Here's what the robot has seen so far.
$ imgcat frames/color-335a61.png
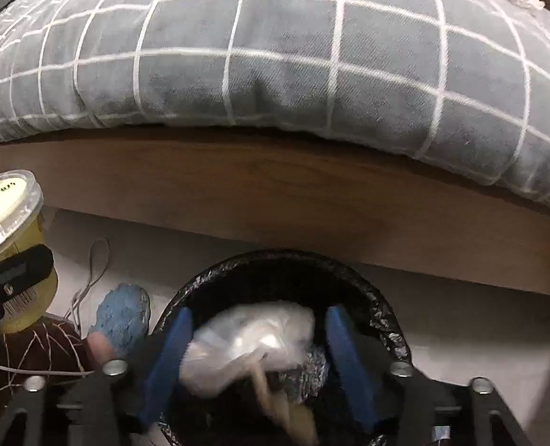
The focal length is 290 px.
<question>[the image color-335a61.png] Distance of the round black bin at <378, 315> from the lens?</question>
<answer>11.3 inches</answer>
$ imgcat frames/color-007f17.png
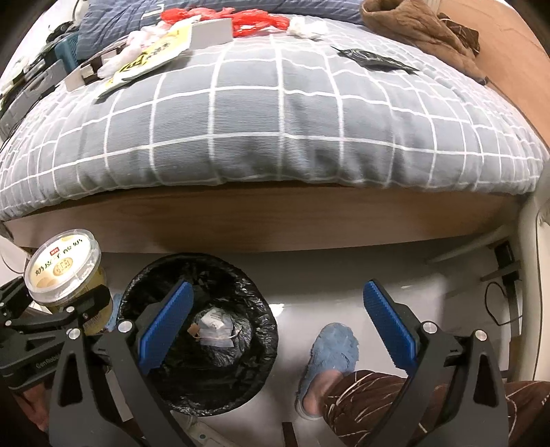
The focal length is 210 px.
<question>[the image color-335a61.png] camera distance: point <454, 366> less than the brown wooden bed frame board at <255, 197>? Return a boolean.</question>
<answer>False</answer>
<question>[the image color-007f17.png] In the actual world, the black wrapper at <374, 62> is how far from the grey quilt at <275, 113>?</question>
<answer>6.2 inches</answer>
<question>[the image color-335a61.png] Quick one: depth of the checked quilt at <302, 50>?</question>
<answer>4.3 inches</answer>
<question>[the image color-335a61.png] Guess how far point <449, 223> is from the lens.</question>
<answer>8.0 inches</answer>
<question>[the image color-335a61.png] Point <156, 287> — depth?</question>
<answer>22.1 inches</answer>
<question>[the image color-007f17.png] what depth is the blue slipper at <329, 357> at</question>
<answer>17.0 inches</answer>
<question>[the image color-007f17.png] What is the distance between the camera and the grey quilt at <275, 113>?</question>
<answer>5.3 inches</answer>
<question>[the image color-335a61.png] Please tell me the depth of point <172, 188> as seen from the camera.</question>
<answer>9.7 inches</answer>
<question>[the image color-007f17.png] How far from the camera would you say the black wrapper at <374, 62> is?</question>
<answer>6.7 inches</answer>
